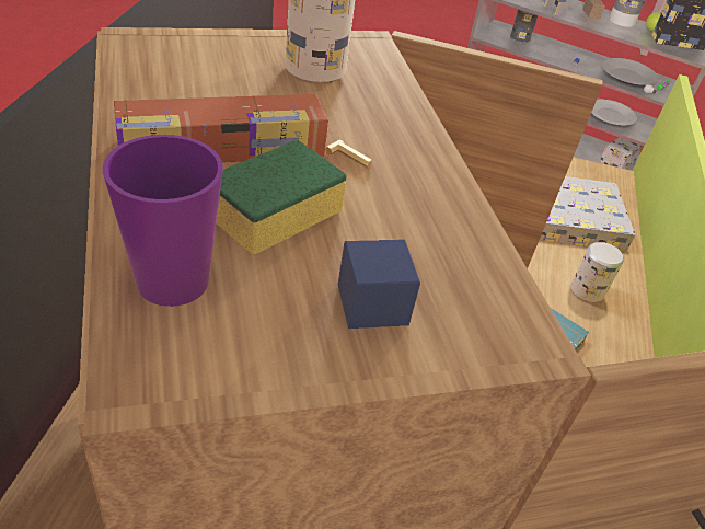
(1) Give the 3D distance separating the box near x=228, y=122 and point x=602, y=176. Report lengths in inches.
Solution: approx. 58.0 inches
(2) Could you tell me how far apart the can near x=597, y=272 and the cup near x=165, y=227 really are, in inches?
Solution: approx. 45.9 inches
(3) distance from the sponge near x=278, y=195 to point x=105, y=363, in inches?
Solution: approx. 6.7 inches
